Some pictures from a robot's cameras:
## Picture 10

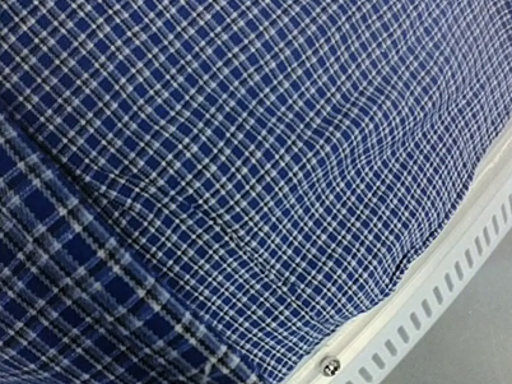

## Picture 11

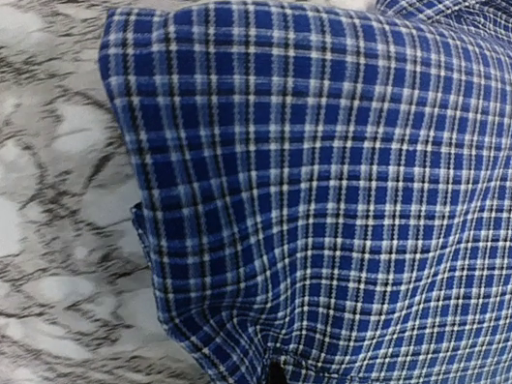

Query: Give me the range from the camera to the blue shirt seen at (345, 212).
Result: about 91 mm
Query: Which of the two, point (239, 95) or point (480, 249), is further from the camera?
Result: point (480, 249)
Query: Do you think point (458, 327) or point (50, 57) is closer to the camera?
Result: point (50, 57)
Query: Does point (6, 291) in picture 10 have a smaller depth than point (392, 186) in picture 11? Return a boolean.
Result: false
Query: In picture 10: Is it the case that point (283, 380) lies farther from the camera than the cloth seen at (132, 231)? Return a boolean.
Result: true
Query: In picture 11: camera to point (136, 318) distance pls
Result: about 95 mm
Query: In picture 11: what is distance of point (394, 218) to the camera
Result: about 91 mm
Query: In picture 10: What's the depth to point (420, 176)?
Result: about 192 mm
